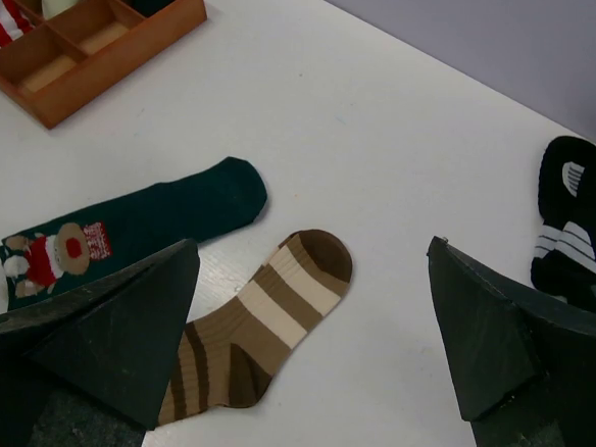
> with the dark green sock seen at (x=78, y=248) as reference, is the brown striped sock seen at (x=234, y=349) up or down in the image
down
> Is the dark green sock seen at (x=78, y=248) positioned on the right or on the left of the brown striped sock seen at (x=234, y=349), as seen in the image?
left
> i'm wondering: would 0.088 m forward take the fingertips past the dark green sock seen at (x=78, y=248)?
No
